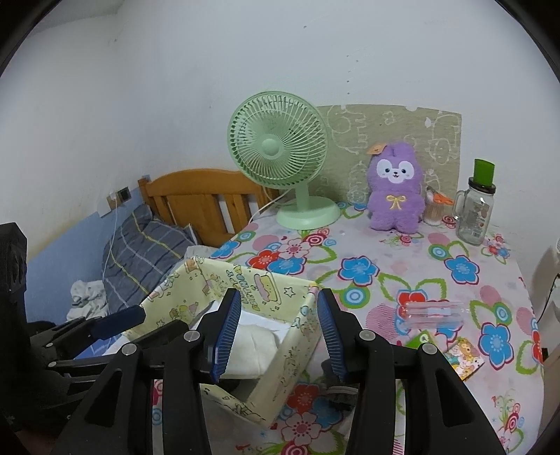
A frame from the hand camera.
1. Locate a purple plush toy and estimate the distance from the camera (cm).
(396, 192), 41.0 centimetres
